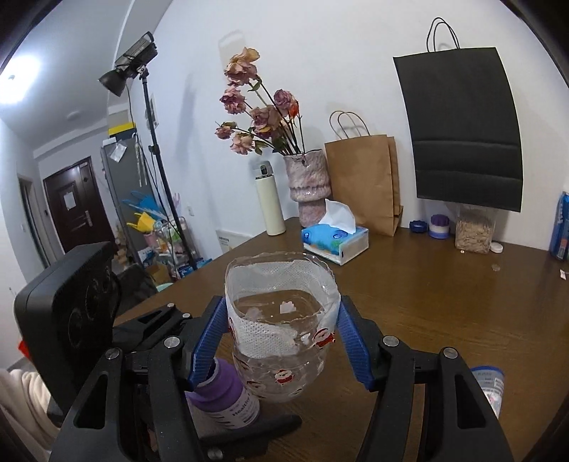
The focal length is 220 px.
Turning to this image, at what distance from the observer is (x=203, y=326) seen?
0.087 m

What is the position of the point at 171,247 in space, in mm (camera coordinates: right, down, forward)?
(-958, 53, 1746)

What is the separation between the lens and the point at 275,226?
2.285 feet

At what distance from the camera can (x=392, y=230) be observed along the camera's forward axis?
1.713ft

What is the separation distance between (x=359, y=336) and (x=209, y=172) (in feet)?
4.278

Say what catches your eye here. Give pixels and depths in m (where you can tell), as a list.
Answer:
- brown bag [363,181]: 0.541 m
- white flask [269,199]: 0.663 m
- tissue box [334,242]: 0.455 m
- black bag [462,128]
- cup [281,338]: 0.089 m
- flower vase [308,185]: 0.621 m

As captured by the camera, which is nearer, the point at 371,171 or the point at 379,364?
the point at 379,364

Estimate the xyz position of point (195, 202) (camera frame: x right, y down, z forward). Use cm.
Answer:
(-63.8, -29.4, 152.4)

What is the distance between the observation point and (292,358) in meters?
0.096

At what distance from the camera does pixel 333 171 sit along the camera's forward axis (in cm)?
61.6

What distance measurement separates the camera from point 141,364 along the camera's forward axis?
0.063 meters

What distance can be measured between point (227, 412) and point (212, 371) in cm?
5.0

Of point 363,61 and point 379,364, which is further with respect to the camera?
point 363,61

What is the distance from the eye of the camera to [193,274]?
1.875ft

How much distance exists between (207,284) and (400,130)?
0.630 m

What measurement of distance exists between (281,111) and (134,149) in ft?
8.358

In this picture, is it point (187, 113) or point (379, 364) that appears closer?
point (379, 364)

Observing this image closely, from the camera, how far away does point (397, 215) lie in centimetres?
53.6
